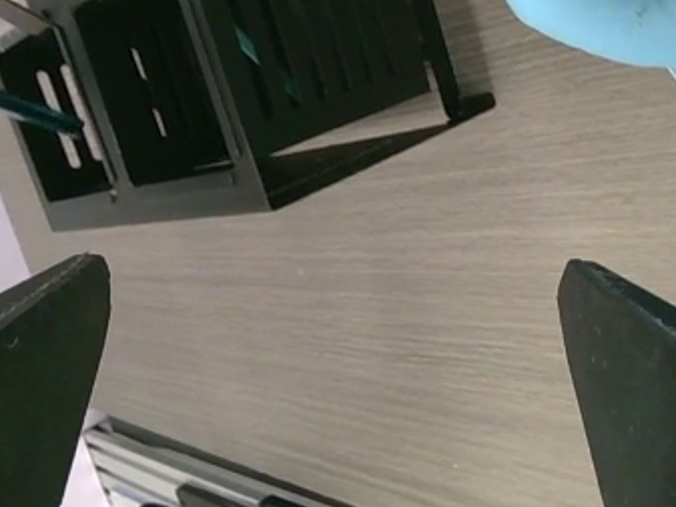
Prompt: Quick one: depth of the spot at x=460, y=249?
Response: Roughly 38.5 centimetres

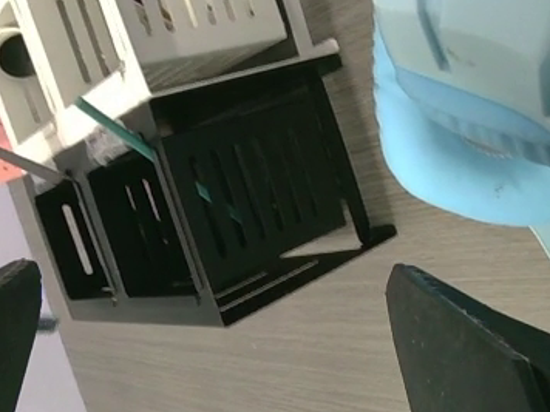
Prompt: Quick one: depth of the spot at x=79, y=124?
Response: Roughly 31.3 centimetres

